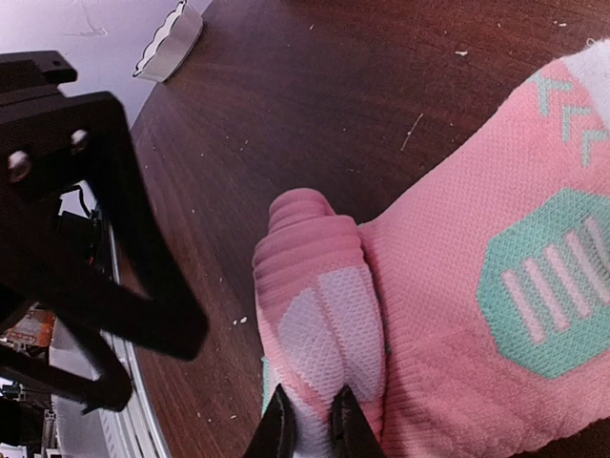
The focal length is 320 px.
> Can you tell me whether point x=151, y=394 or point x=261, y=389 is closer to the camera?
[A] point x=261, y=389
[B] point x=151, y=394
A
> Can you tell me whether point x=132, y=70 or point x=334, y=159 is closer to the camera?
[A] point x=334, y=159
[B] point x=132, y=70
A
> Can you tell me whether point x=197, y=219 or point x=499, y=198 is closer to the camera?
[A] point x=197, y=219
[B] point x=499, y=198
B
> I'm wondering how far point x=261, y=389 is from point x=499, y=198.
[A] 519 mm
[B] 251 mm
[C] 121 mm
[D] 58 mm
C
